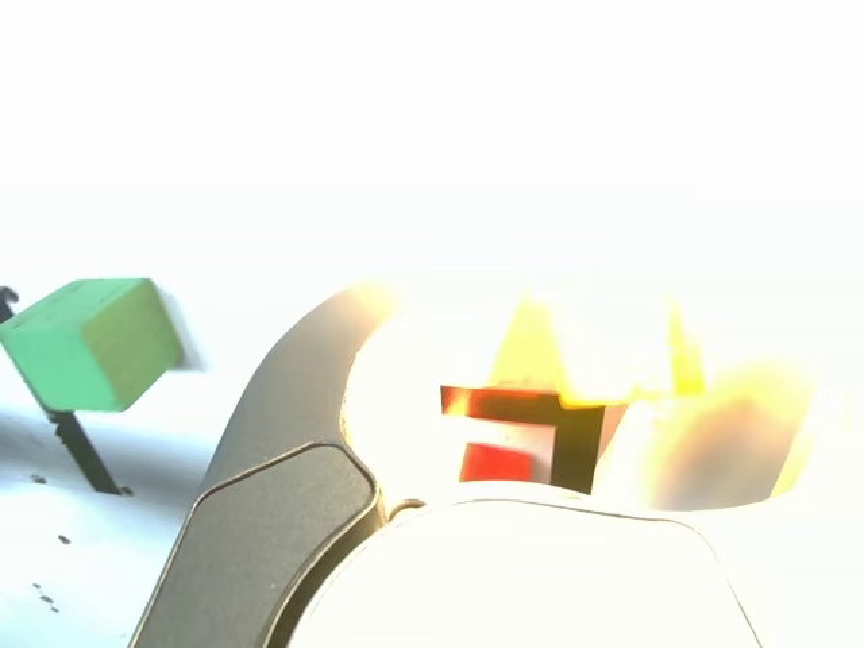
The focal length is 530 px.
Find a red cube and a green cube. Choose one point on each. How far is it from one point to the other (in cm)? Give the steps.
Red cube: pixel (502, 452), depth ~ 23.0 cm
Green cube: pixel (93, 342), depth ~ 19.1 cm
Difference in the image plane ~ 16.2 cm
Depth difference = 23.0 - 19.1 = 3.9 cm
Distance = sqrt(difference in the image plane**2 + depth difference**2) = sqrt(16.2**2 + 3.9**2) = 16.7 cm
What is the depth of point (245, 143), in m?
0.178
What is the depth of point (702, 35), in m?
0.135
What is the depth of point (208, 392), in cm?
24.8
